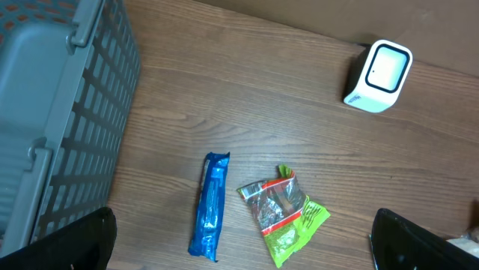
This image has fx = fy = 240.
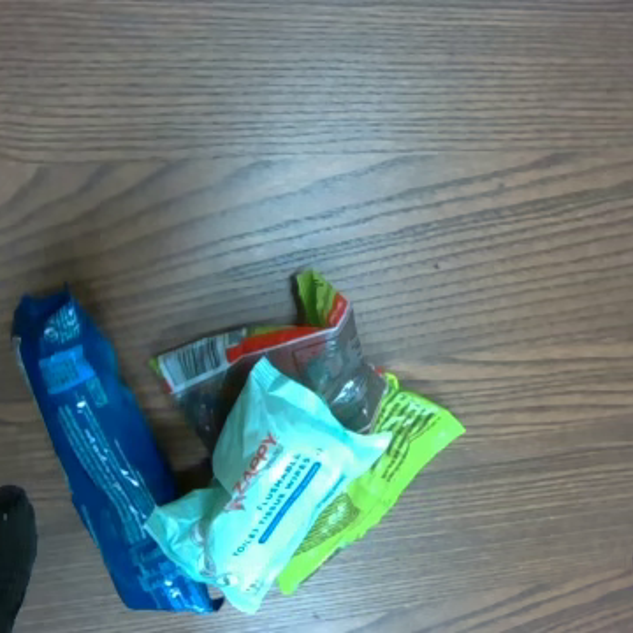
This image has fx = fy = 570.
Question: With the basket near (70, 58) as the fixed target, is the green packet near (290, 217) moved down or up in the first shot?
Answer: Up.

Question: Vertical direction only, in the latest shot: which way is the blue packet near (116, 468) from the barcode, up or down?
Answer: Down.

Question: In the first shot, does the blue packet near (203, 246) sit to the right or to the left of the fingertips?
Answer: Left.

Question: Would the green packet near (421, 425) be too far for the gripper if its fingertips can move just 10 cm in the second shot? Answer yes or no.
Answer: Yes.

